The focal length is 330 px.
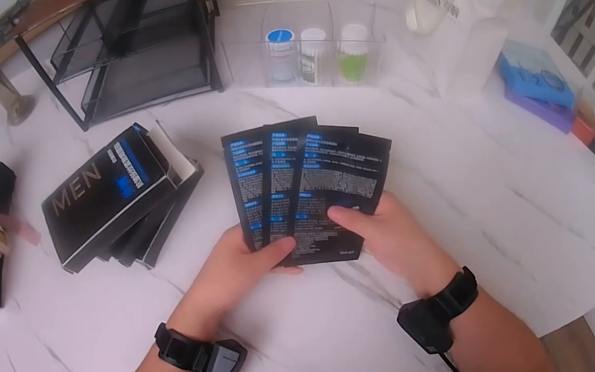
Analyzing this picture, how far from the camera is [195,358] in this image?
0.300 meters

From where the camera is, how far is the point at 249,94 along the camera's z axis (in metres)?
0.559

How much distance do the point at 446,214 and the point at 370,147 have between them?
190mm

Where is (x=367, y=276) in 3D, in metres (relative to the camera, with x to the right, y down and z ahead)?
(0.089, 0.114, 0.394)

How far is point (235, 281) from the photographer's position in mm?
319

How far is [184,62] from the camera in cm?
53.1

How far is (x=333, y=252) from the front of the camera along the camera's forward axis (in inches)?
15.02

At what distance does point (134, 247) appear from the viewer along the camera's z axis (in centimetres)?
37.8

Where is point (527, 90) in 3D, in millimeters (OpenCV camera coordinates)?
(454, -201, 507)

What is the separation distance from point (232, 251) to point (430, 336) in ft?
0.766

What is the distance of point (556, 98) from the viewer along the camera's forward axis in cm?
51.2

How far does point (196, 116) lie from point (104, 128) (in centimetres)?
20.4

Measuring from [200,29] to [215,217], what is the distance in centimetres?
34.9

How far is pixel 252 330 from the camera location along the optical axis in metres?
0.367

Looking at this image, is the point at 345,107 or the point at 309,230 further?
the point at 345,107

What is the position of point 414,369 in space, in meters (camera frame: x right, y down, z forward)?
(0.145, 0.222, 0.335)

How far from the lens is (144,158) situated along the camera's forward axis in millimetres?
345

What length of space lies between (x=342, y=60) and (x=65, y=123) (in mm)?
606

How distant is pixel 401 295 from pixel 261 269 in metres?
0.184

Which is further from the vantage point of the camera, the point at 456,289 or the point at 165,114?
the point at 165,114

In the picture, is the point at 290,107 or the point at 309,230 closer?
the point at 309,230
